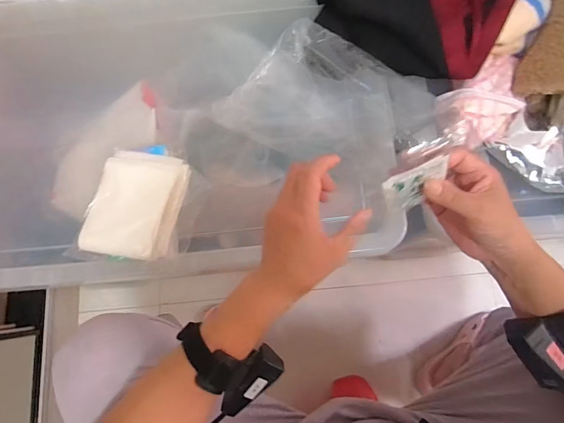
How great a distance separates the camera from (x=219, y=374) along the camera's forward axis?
0.310 meters

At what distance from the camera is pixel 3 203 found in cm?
55.8

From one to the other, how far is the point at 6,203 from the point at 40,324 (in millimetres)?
314

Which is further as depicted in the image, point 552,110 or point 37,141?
point 37,141

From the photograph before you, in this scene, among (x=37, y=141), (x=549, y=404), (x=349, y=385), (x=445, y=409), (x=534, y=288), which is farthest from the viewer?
(x=349, y=385)

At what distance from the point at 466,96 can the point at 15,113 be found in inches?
27.78

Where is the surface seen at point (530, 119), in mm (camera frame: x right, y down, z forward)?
(362, -134, 503)

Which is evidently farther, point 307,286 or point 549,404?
point 549,404

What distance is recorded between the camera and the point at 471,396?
1.526 feet

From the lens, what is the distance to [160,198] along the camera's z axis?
423 millimetres

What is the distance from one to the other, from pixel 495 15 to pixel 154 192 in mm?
499

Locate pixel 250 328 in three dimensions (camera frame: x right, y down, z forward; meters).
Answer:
(-0.028, 0.106, 0.313)

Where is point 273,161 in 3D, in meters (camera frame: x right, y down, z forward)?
(-0.012, -0.076, 0.524)

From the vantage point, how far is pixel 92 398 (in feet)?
1.106

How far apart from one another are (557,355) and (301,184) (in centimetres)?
27.7

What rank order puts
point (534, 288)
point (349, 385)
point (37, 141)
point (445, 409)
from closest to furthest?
point (534, 288) < point (445, 409) < point (37, 141) < point (349, 385)

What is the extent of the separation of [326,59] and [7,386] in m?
0.883

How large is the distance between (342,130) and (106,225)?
35.4 centimetres

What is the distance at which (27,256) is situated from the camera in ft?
1.887

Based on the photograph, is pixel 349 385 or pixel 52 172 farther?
pixel 349 385

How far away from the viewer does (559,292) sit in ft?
1.043

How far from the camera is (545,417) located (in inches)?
16.10

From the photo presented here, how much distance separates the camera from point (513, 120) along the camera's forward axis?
49.7cm
